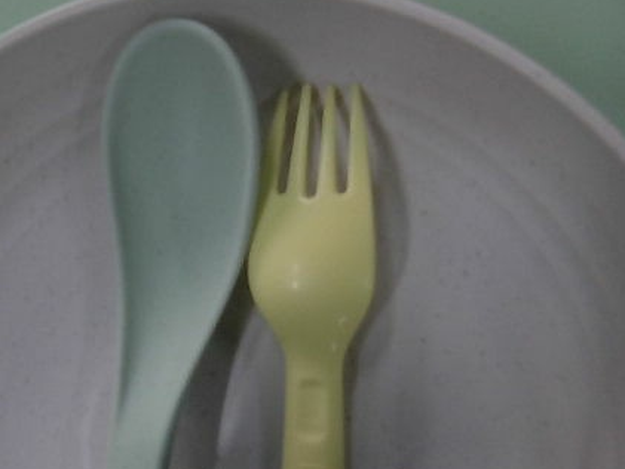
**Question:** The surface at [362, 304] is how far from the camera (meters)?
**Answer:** 0.144

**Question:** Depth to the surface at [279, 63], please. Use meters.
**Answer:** 0.142

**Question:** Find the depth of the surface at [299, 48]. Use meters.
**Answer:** 0.139

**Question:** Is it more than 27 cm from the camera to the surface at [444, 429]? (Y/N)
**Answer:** N

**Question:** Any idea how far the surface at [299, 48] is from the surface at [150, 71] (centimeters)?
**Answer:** 3.0

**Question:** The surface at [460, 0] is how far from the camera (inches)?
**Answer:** 6.1

